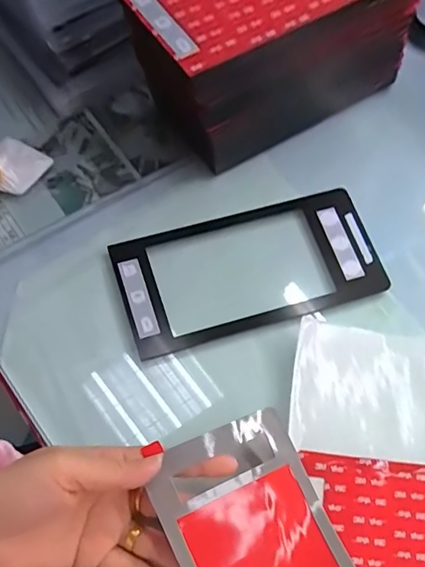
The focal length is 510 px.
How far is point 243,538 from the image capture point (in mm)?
280

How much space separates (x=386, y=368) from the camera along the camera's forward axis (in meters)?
0.352

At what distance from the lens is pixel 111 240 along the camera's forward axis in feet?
1.397

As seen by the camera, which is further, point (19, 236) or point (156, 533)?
point (19, 236)

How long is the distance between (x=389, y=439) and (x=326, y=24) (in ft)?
0.976

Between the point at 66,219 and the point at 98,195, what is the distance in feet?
0.109

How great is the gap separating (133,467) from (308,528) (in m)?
0.120

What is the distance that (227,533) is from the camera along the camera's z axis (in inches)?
10.97

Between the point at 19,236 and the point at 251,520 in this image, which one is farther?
the point at 19,236

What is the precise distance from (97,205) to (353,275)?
21.4cm

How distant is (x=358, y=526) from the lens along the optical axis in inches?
11.54

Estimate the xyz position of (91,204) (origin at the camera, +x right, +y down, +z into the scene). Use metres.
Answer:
(-0.094, -0.054, 0.451)

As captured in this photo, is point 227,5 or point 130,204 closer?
point 227,5

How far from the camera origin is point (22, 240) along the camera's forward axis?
43.3cm

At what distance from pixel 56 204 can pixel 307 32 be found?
226mm

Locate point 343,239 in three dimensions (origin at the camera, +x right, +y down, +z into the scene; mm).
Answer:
(107, -29, 417)

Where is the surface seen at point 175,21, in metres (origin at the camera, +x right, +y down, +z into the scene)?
(-0.020, -0.162, 0.396)

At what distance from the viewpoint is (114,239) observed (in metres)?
0.428

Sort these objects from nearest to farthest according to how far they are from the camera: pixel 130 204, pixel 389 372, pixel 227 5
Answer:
pixel 389 372, pixel 227 5, pixel 130 204

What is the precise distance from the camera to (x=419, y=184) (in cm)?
58.3

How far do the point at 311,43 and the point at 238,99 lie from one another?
67mm

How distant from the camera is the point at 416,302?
2.013ft

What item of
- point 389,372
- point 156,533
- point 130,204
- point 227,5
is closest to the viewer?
point 156,533
